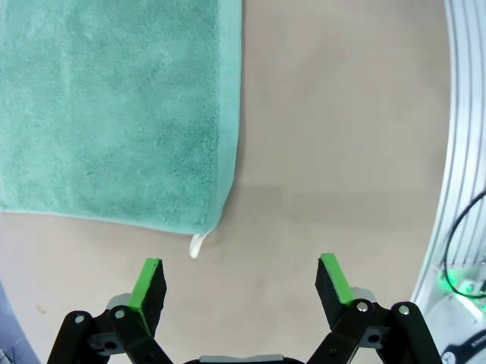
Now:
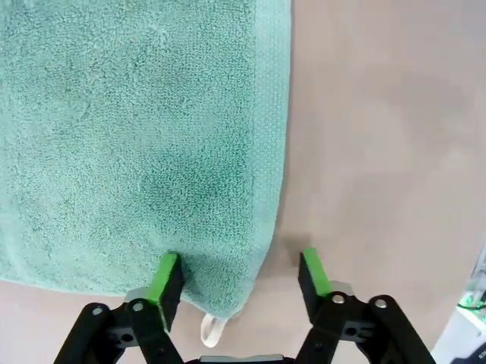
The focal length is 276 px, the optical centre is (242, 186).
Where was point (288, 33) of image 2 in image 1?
[238, 49]
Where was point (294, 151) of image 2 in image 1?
[244, 120]
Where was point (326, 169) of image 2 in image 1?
[267, 132]
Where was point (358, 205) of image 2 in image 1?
[294, 157]
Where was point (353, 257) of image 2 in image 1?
[296, 198]
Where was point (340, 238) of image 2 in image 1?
[283, 181]
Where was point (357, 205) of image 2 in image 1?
[293, 157]
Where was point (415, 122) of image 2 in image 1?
[337, 98]
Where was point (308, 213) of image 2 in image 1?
[257, 161]
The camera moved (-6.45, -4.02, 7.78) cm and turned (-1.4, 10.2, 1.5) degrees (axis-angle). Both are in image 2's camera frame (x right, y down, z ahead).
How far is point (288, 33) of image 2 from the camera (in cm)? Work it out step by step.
Same point in image 1: (238, 49)
Lens distortion: too large to triangulate
Depth ≈ 12.0 cm
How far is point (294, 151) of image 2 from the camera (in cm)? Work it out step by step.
Same point in image 1: (244, 120)
Lens distortion: small
With the camera's turn undone = (244, 120) rotated by (1.4, -10.2, -1.5) degrees = (192, 112)
Parallax in x = 192 - 294 = -102 px
Pixels from centre = 192 - 242 = -50 px
Depth = (focal length * move right - pixels from centre * move ahead) / parallax = (276 * (-6.45) - (-50) * 7.78) / (-102) = (-1780.2 - (-389)) / (-102) = -1391.2 / (-102) = 13.6 cm
